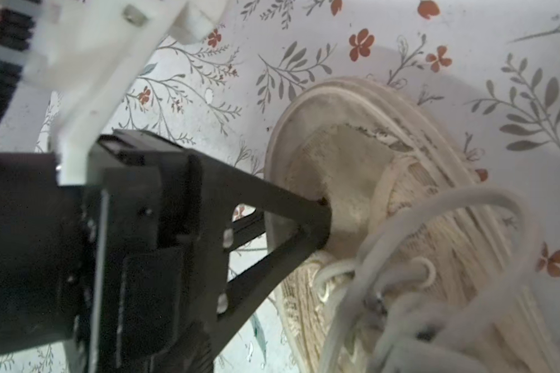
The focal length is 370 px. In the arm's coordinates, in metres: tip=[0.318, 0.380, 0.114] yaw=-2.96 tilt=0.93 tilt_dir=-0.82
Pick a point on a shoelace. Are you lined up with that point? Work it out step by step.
Shoelace: pixel (412, 359)
Going straight down, the gripper lands at: (432, 305)
Gap right in the picture: about 0.027 m (measured parallel to the ground, though from here the point appears left of the landing spot)
Gap up in the picture: about 0.001 m
Picture right, in the arm's axes = (cos(yaw), sin(yaw)) = (cos(-2.96), sin(-2.96)) = (-0.984, -0.181)
Picture up, in the arm's axes = (-sin(yaw), cos(yaw)) = (0.181, -0.984)
Move = gap right * picture right + gap up * picture up = 0.027 * (-0.984, -0.181) + 0.001 * (0.181, -0.984) = (-0.026, -0.006) m
New position = tip + move = (0.318, 0.380) + (-0.026, -0.006) = (0.292, 0.374) m
Length of the move = sqrt((-0.026)^2 + (-0.006)^2) = 0.027 m
Lined up (within 0.02 m)? 0.027 >= 0.02, so no
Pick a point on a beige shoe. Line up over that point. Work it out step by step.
Beige shoe: pixel (356, 150)
Going straight down, the gripper lands at: (432, 305)
Gap right in the picture: about -0.013 m
Gap up in the picture: about 0.059 m
Picture right, in the arm's axes = (cos(yaw), sin(yaw)) = (cos(-2.96), sin(-2.96)) = (-0.984, -0.181)
Picture up, in the arm's axes = (-sin(yaw), cos(yaw)) = (0.181, -0.984)
Move = gap right * picture right + gap up * picture up = -0.013 * (-0.984, -0.181) + 0.059 * (0.181, -0.984) = (0.023, -0.056) m
New position = tip + move = (0.318, 0.380) + (0.023, -0.056) = (0.341, 0.324) m
Length of the move = sqrt(0.023^2 + (-0.056)^2) = 0.061 m
Lined up already (within 0.02 m)? 0.061 >= 0.02, so no
